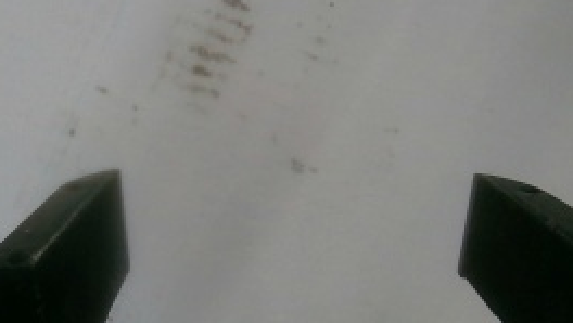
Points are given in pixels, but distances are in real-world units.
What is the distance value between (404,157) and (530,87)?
0.082 metres

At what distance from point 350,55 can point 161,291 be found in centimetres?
17.8

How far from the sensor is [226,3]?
28.1 cm

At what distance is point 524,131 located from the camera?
282 millimetres

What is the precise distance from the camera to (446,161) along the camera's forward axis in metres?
0.280

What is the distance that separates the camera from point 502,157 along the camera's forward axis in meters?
0.281

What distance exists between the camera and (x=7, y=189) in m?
0.272

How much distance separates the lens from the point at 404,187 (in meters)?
0.279

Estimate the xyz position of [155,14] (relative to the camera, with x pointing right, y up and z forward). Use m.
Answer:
(-0.079, 0.088, 0.279)

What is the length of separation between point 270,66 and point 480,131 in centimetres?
12.7

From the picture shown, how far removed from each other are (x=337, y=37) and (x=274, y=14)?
0.130 feet

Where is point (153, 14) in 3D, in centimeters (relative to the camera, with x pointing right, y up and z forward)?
(-8.0, 8.8, 27.9)

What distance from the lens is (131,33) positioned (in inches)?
10.95

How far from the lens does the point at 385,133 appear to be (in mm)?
280

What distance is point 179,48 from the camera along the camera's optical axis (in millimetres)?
279

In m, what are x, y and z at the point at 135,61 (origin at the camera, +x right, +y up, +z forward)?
(-0.091, 0.060, 0.277)

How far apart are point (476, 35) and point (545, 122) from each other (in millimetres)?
64

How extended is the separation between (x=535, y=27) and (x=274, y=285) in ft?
0.695
